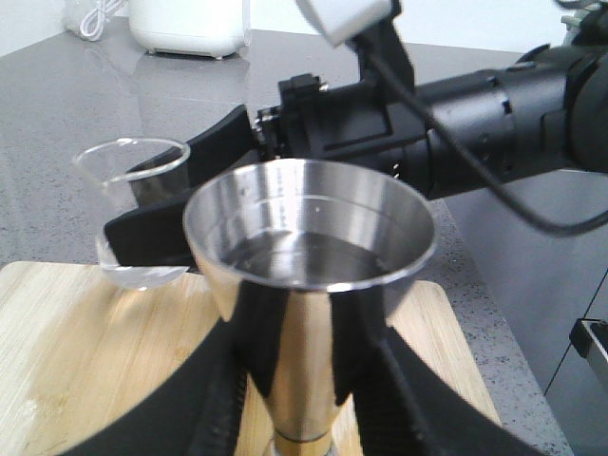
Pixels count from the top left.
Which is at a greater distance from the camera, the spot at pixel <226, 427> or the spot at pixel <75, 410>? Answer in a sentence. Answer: Out of the spot at pixel <226, 427> and the spot at pixel <75, 410>, the one further from the camera is the spot at pixel <75, 410>.
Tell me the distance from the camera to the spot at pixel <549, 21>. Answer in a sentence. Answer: Measured from the camera, the spot at pixel <549, 21> is 1.182 m away.
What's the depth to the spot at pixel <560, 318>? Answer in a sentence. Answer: The distance between the lens and the spot at pixel <560, 318> is 0.867 m.
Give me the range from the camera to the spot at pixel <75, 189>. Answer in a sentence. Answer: Measured from the camera, the spot at pixel <75, 189> is 0.414 m away.
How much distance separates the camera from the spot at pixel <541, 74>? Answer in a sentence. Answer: The camera is separated from the spot at pixel <541, 74> by 0.216 m.
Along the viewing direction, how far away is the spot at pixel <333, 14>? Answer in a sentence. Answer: From where the picture was taken, the spot at pixel <333, 14> is about 0.168 m away.
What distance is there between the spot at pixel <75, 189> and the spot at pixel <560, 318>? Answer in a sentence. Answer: distance from the spot at pixel <75, 189> to the spot at pixel <560, 318> is roughly 0.838 m
